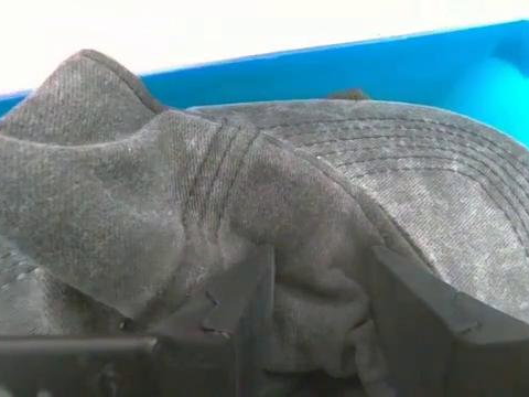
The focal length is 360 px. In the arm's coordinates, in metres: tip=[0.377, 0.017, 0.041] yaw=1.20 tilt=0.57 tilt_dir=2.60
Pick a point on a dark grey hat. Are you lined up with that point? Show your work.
Dark grey hat: pixel (303, 189)
Where the gripper would land: (323, 261)
Gap right in the picture ≈ -0.008 m
Gap up in the picture ≈ 0.018 m
Picture right, in the arm's axes = (cos(yaw), sin(yaw)) = (cos(1.20), sin(1.20)) = (0.362, 0.932)
Picture up, in the arm's axes = (-sin(yaw), cos(yaw)) = (-0.932, 0.362)
Move = gap right × picture right + gap up × picture up = -0.008 × (0.362, 0.932) + 0.018 × (-0.932, 0.362) = (-0.020, -0.001) m
Target = tip + move = (0.377, 0.017) + (-0.020, -0.001) = (0.357, 0.016) m
Length of the move = √((-0.020)² + (-0.001)²) = 0.02002 m
Lined up (within 0.02 m)? 0.02002 ≥ 0.02, so no
